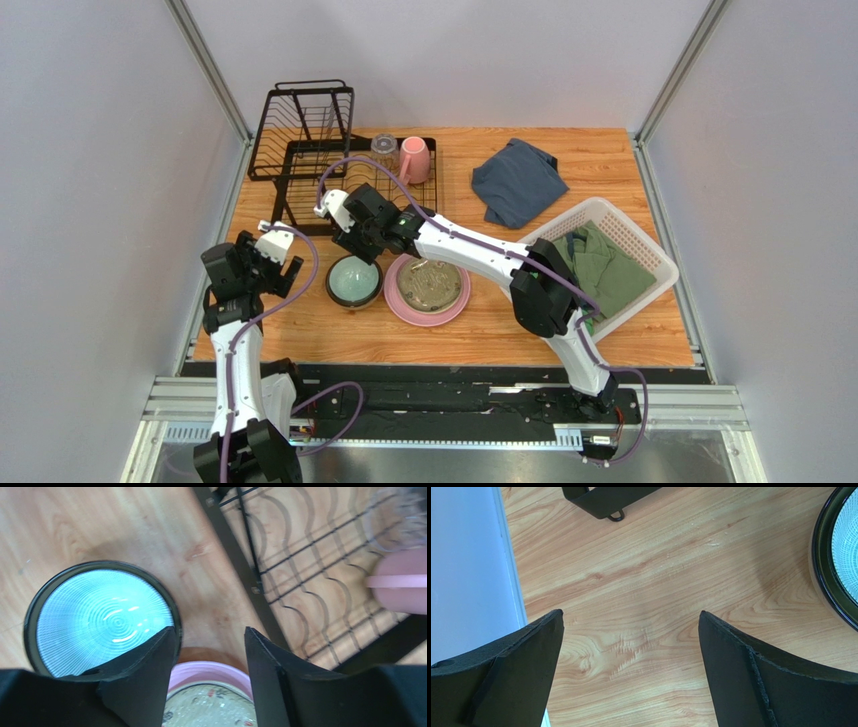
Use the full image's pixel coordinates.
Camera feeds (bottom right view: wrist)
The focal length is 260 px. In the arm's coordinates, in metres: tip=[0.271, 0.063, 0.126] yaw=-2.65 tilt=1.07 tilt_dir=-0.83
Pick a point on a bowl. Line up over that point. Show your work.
Bowl: at (857, 548)
Going straight down, the gripper lands at: (679, 621)
Gap right in the image ≈ 0.130 m
Gap up in the image ≈ 0.046 m
Image right, in the arm's axes = (cos(yaw), sin(yaw)) = (cos(-2.65), sin(-2.65)) = (-0.882, -0.472)
Image up, in the arm's axes = (-sin(yaw), cos(yaw)) = (0.472, -0.882)
Move = gap right × image right + gap up × image up = 0.130 × (-0.882, -0.472) + 0.046 × (0.472, -0.882) = (-0.093, -0.102) m
Target = tip + move = (0.271, 0.063) + (-0.093, -0.102) = (0.178, -0.039) m
Distance to move = √((-0.093)² + (-0.102)²) = 0.138 m
Already lined up (within 0.02 m)? 0.138 ≥ 0.02, so no
